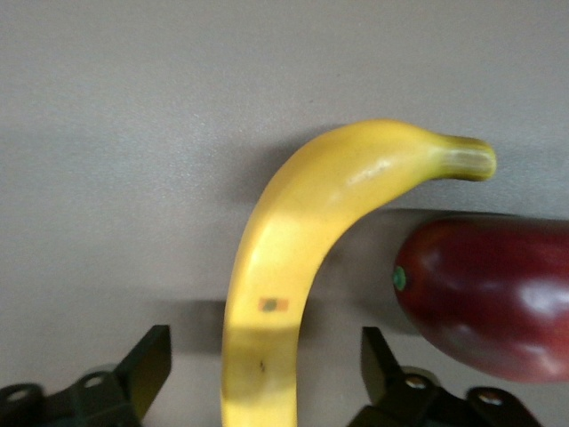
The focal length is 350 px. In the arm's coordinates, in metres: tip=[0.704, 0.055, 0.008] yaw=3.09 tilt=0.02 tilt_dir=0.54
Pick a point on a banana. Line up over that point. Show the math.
Banana: at (284, 277)
Going straight down, the gripper lands at: (265, 347)
Offset right in the image ≈ 0.010 m
Offset up in the image ≈ 0.042 m
Image right, in the arm's axes = (cos(yaw), sin(yaw)) = (cos(3.09), sin(3.09)) = (-0.999, 0.052)
Image up, in the arm's axes = (-sin(yaw), cos(yaw)) = (-0.052, -0.999)
Move = offset right * image right + offset up * image up = 0.010 * (-0.999, 0.052) + 0.042 * (-0.052, -0.999) = (-0.012, -0.041) m
Goal = tip + move = (0.704, 0.055) + (-0.012, -0.041) = (0.692, 0.014) m
Length of the move = sqrt((-0.012)^2 + (-0.041)^2) = 0.043 m
Lined up to begin with (within 0.02 m)? 0.043 >= 0.02, so no
